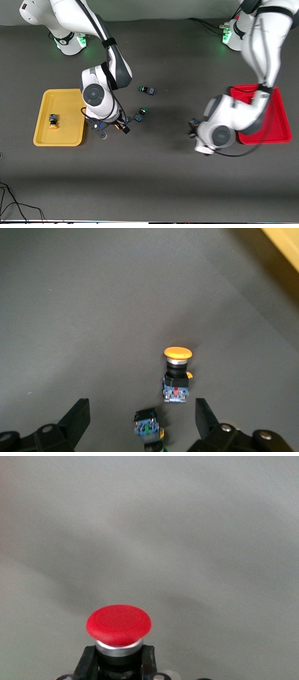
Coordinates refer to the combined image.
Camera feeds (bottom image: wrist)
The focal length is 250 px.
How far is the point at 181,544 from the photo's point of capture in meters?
0.221

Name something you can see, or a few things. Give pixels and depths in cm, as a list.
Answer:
- red-capped button [119,624]: 14.2 cm

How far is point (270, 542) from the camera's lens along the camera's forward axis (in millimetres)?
210

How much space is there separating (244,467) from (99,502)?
117mm

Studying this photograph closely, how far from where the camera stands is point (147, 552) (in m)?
0.228

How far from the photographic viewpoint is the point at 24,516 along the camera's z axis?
0.753 feet

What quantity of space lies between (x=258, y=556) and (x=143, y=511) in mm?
105

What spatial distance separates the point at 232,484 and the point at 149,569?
3.89 inches

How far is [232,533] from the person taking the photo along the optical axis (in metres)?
0.211

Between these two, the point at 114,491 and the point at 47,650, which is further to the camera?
the point at 47,650

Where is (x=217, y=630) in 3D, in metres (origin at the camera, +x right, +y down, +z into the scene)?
(0.068, 0.062, 0.253)

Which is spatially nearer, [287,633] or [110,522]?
[110,522]

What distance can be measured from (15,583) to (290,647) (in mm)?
291

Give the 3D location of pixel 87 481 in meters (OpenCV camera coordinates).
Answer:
(-0.052, -0.072, 0.209)

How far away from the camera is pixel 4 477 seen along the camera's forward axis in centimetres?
21.5

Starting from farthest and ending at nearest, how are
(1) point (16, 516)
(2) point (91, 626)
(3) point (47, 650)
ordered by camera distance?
(3) point (47, 650), (1) point (16, 516), (2) point (91, 626)

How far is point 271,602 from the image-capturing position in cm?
23.2

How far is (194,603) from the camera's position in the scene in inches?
9.59
